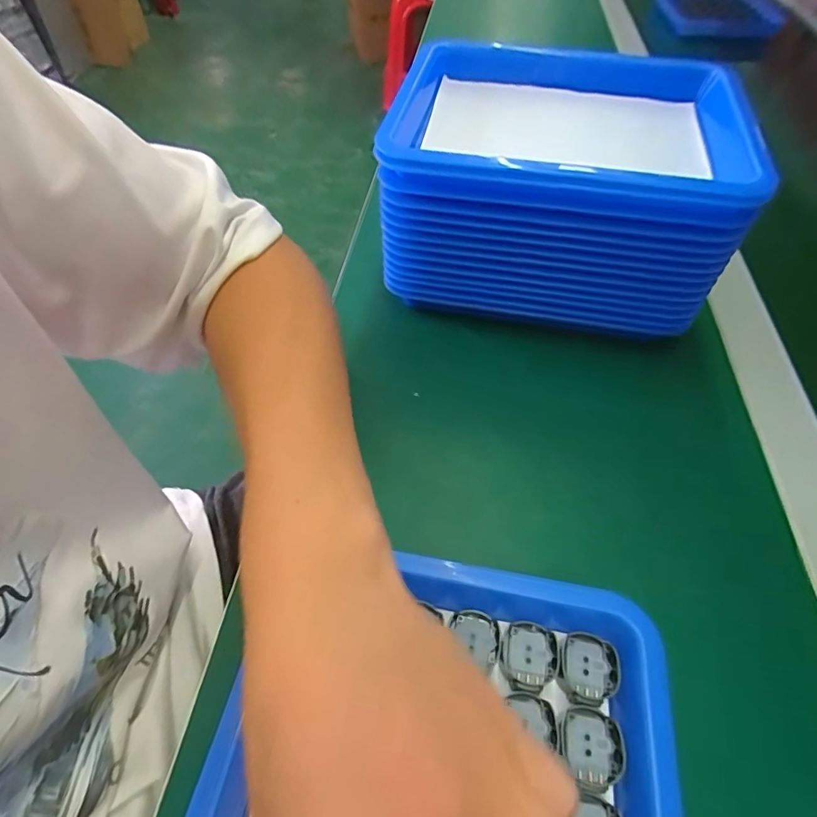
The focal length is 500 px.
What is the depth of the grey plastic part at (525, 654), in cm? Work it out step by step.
Edge pixels: (528, 623), (528, 692)
Physical size: about 3.1 cm
Size in the image = 692 - 623 = 69 px
Distance = focal length * physical size / size in the image = 500 * 3.1 / 69 = 22.5 cm
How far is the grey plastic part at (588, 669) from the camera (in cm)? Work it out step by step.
Edge pixels: (588, 634), (588, 705)
Physical size: about 3.1 cm
Size in the image = 705 - 634 = 71 px
Distance = focal length * physical size / size in the image = 500 * 3.1 / 71 = 21.8 cm
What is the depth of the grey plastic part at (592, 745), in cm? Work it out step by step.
Edge pixels: (592, 709), (592, 793)
Physical size: about 3.4 cm
Size in the image = 793 - 709 = 84 px
Distance = focal length * physical size / size in the image = 500 * 3.4 / 84 = 20.2 cm
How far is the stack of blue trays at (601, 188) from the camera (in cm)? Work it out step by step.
Edge pixels: (378, 178), (779, 180)
Physical size: about 28.8 cm
Size in the image = sqrt((779 - 378)^2 + (180 - 178)^2) = 401 px
Distance = focal length * physical size / size in the image = 500 * 28.8 / 401 = 35.9 cm
